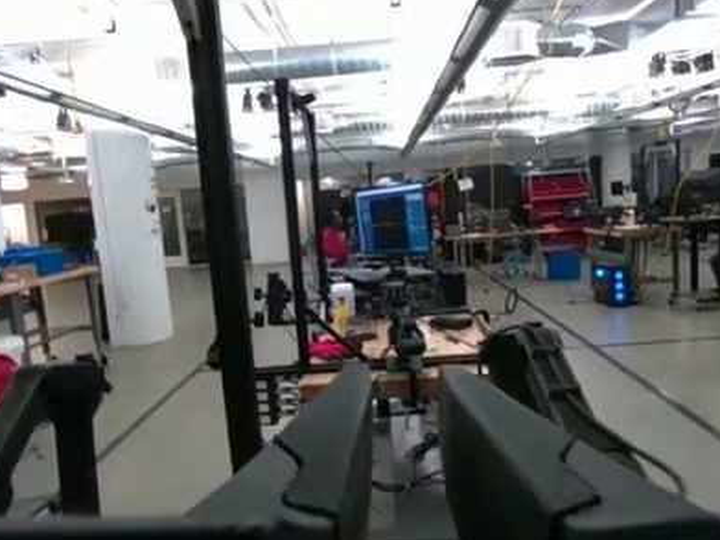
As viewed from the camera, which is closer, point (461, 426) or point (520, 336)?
point (461, 426)

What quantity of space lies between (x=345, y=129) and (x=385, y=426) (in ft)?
11.350

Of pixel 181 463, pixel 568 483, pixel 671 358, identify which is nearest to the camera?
pixel 568 483

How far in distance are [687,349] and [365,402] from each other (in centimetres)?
534.1

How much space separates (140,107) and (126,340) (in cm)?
214.8

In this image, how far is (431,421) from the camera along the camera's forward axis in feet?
10.615

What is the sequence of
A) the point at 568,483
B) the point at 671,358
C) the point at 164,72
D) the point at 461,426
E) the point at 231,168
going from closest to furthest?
the point at 568,483 → the point at 461,426 → the point at 231,168 → the point at 671,358 → the point at 164,72

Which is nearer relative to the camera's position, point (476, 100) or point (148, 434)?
point (148, 434)

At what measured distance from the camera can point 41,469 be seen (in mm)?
3399

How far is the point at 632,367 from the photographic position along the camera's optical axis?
4.394 meters

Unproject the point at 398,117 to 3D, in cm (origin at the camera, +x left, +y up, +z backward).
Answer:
(-37.4, 147.6, -581.9)

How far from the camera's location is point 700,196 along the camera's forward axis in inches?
232.05

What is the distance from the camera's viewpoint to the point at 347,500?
6.6 cm

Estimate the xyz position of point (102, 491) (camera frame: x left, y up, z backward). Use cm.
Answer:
(136.3, -116.8, -309.1)

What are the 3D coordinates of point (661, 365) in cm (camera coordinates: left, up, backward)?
(-223.5, -70.9, -439.0)

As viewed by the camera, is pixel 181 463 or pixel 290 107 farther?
pixel 181 463

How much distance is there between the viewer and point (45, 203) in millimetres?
5819

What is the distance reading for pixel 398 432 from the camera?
3.136m

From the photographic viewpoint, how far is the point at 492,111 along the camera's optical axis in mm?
5896

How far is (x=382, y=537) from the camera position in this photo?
2.117 metres

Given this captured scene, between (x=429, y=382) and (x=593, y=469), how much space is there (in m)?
1.980

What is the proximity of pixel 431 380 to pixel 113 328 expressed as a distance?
4432 millimetres

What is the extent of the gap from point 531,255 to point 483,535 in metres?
6.809
